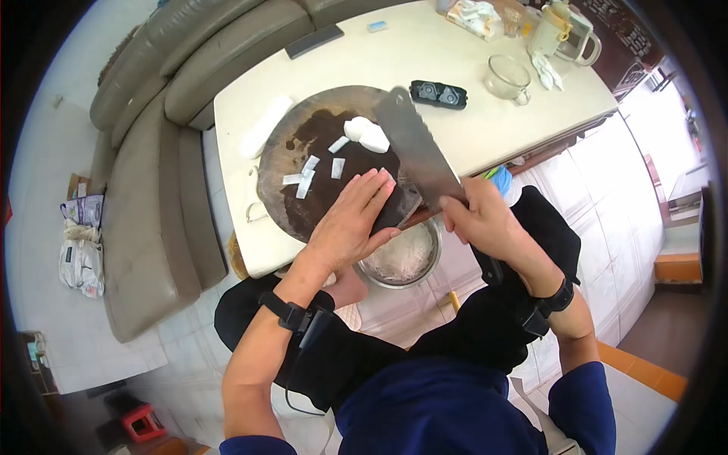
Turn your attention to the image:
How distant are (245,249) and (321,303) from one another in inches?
8.47

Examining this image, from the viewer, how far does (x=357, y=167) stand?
1.201 feet

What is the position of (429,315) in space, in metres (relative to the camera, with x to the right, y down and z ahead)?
(0.248, 0.278, 0.805)

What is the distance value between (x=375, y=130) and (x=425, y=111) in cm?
13.5

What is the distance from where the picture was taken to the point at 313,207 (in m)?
0.375

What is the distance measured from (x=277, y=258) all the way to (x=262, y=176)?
15.9 cm

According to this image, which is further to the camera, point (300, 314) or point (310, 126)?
point (310, 126)

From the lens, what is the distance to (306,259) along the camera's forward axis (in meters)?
0.321

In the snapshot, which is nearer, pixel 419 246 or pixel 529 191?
pixel 529 191

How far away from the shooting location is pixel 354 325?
836mm

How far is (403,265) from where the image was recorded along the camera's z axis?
2.560 ft

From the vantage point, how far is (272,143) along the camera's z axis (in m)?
0.402

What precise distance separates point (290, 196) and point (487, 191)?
30.5 cm

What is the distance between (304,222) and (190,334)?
138.8 centimetres

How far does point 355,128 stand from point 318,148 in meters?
0.079

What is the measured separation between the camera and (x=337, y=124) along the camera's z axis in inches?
14.91

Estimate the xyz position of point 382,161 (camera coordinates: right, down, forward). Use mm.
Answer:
(32, -125, 359)

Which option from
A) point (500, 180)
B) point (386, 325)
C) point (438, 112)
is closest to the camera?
point (438, 112)

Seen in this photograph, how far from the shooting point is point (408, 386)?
0.315m

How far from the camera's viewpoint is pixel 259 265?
0.433 metres

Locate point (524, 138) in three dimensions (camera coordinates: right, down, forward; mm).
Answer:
(339, -213, 367)

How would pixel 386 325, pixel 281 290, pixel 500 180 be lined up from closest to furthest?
pixel 281 290, pixel 500 180, pixel 386 325
